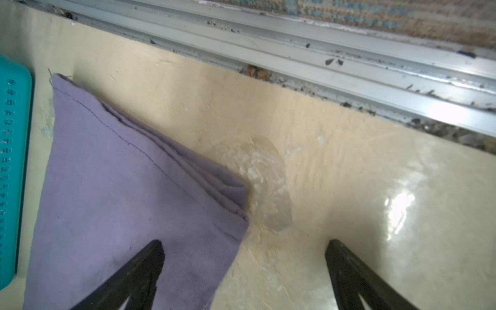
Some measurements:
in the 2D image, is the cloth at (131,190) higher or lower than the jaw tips Higher.
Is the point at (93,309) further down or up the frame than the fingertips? Down.
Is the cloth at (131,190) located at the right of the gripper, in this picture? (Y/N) N.
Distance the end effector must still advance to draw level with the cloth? About 2.1 inches.
